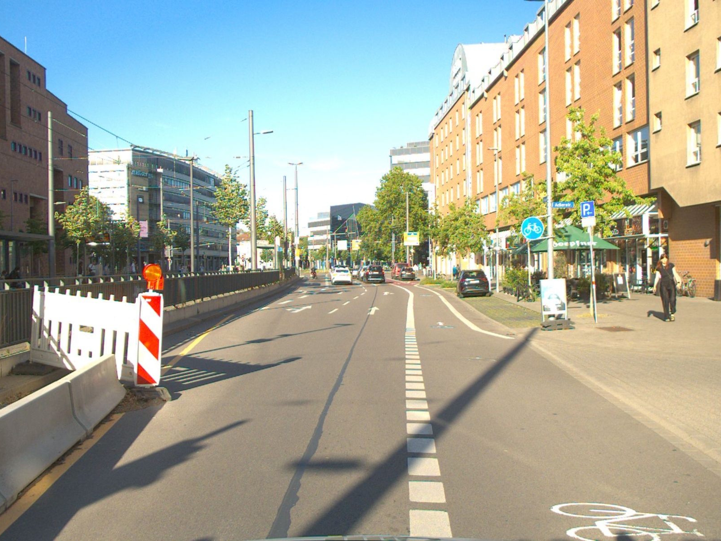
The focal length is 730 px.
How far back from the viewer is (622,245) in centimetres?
4161

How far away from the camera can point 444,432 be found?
7.11 m

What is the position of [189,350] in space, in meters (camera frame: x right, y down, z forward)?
(-3.31, 1.47, 14.04)

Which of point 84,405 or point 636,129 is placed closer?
point 84,405

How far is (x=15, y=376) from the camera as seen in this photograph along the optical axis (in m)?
9.44

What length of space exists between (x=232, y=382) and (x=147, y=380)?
1.59 metres

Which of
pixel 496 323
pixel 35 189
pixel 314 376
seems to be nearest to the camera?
pixel 314 376

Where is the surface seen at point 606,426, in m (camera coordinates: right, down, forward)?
(2.51, 1.52, 7.48)

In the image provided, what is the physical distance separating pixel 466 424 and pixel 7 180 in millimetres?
66582

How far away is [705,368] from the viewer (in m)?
11.4

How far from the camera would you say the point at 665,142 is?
108 feet

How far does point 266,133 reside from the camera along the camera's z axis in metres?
41.0

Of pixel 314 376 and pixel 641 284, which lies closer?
pixel 314 376

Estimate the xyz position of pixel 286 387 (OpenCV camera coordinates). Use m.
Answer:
(-0.98, 1.48, 9.64)

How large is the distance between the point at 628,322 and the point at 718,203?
13635 millimetres

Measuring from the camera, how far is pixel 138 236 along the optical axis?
55.3 metres

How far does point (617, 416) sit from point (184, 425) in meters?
4.61

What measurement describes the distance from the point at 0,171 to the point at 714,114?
5723cm

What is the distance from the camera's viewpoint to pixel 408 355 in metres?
13.6

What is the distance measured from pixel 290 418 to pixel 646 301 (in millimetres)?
25631

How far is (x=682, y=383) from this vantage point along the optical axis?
32.7 feet

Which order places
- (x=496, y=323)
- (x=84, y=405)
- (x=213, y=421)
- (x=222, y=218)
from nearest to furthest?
(x=84, y=405) → (x=213, y=421) → (x=496, y=323) → (x=222, y=218)

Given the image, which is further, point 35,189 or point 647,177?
point 35,189
